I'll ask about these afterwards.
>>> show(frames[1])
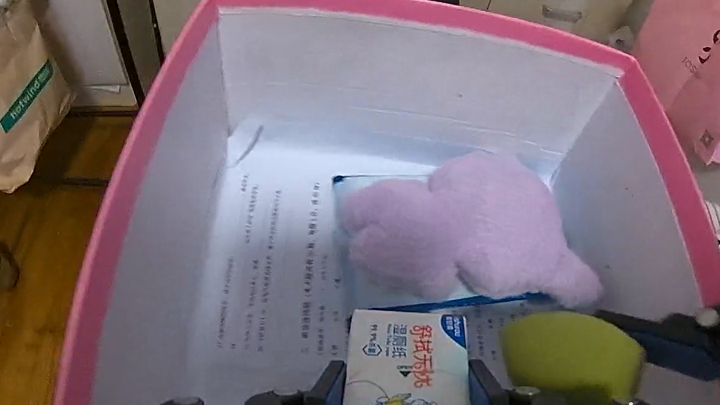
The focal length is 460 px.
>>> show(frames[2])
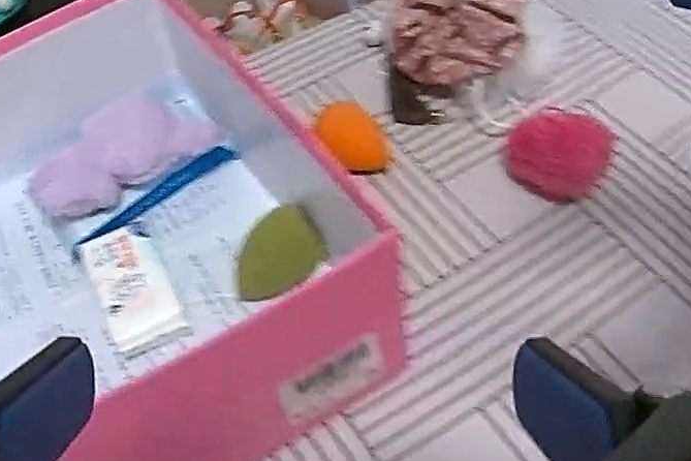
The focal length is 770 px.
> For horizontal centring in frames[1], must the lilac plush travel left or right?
left
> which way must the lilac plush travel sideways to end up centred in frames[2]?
right
